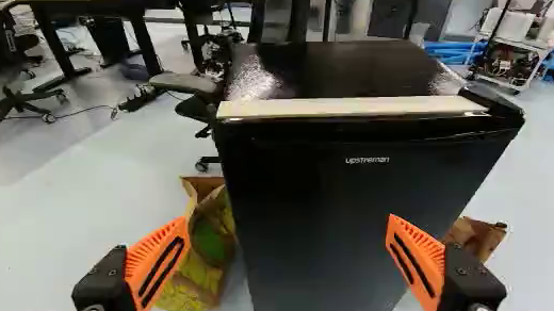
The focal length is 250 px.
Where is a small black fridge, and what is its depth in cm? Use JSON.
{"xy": [340, 135], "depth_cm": 37.8}
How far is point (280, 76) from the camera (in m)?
0.493
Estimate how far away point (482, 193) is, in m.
1.329
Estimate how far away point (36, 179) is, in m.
1.431
